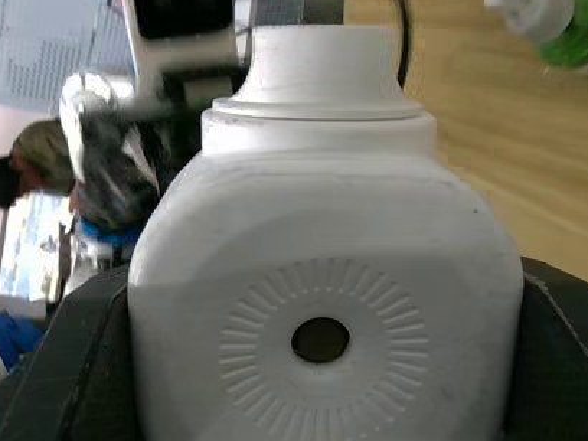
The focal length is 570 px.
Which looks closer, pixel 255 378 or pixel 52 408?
pixel 52 408

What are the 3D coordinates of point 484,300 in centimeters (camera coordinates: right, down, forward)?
(2.7, 1.1, 8.0)

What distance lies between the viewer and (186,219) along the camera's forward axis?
2.96 inches

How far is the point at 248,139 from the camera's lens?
81 mm

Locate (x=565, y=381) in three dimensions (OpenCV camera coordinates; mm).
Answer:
(34, 20, 72)

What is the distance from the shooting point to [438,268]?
78 millimetres

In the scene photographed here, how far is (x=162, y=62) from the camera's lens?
0.756ft

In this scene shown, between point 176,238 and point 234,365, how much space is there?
0.021 metres

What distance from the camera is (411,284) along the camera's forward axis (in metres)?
0.079

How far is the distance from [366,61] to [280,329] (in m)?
0.041

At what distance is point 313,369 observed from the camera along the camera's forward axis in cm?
8.4

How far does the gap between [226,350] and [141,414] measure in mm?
17

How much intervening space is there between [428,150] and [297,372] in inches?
1.51

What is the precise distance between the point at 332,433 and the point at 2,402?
4.7 centimetres

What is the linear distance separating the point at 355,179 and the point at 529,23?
10.75 inches

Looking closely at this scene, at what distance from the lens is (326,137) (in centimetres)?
7.8

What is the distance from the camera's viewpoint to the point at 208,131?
0.086m

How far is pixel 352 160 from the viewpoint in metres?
0.077

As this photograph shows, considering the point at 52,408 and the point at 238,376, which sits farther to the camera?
the point at 238,376

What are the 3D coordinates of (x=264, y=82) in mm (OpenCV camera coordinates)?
(-4, -20, 83)
